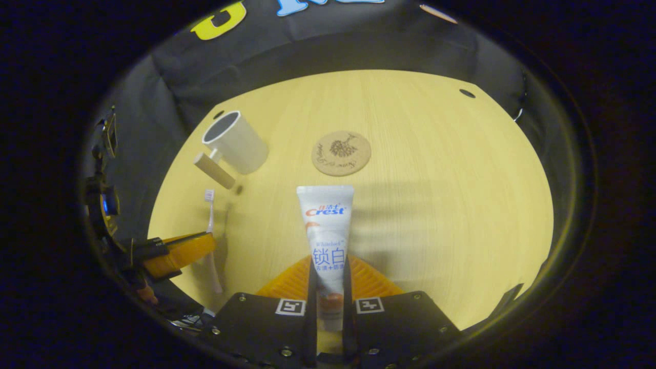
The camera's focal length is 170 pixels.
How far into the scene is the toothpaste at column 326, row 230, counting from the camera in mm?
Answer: 114 millimeters
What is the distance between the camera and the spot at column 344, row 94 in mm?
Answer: 327 millimeters
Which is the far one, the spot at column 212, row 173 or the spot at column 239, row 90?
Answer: the spot at column 239, row 90
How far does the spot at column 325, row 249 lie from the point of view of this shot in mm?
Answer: 115 millimeters
